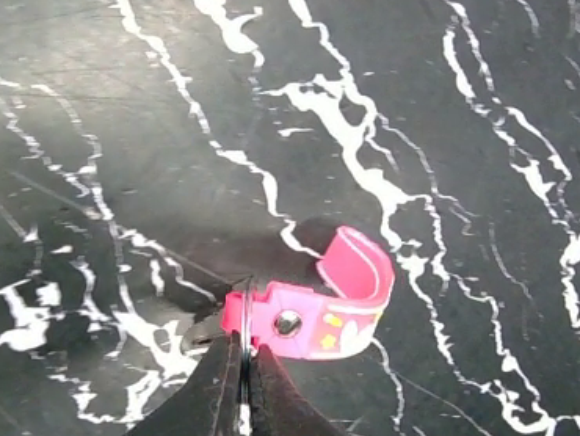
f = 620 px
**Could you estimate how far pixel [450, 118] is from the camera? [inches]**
Roughly 10 inches

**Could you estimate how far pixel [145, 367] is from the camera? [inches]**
Roughly 8 inches

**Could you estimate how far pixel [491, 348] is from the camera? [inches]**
Roughly 10 inches

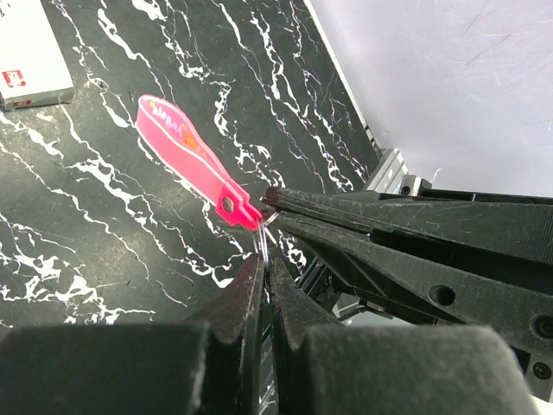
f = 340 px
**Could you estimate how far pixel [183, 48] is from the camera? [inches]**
Roughly 15 inches

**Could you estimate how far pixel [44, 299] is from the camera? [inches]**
Roughly 12 inches

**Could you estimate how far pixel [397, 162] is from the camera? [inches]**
Roughly 27 inches

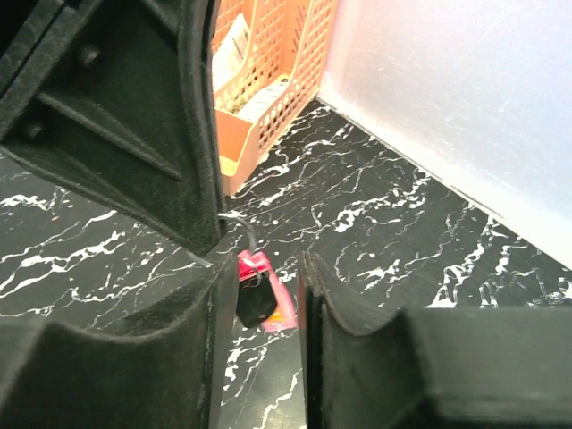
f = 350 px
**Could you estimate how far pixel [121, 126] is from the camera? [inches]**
Roughly 4 inches

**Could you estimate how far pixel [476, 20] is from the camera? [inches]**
Roughly 17 inches

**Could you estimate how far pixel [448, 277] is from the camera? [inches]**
Roughly 18 inches

